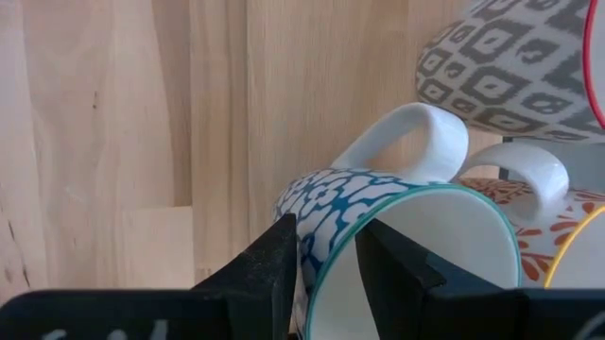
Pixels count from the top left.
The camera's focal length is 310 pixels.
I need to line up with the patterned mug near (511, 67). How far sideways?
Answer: right: 8.1 centimetres
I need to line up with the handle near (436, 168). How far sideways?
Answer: right: 3.6 centimetres
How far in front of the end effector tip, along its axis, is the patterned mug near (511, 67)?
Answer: 4.3 centimetres
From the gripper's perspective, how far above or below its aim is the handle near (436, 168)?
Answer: up: 2.0 centimetres
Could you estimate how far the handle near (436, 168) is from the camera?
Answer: 10.5 centimetres
